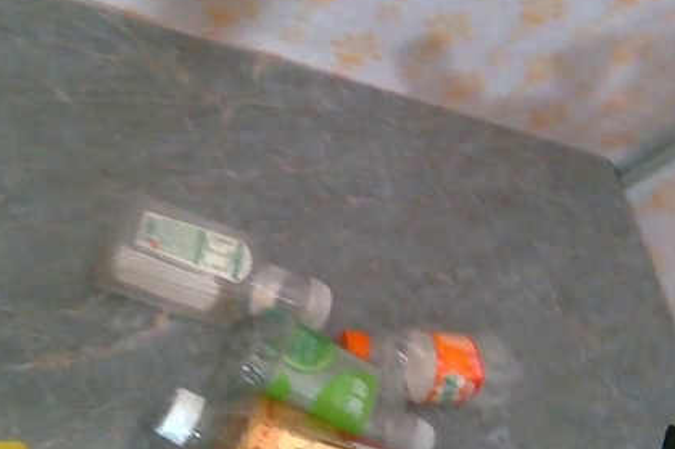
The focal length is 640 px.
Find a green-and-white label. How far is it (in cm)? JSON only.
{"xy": [216, 253], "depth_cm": 42.1}
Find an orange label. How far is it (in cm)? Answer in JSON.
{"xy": [459, 364], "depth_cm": 49.2}
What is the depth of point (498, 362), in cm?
51.5
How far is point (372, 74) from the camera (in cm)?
67.9
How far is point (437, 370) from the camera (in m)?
0.484
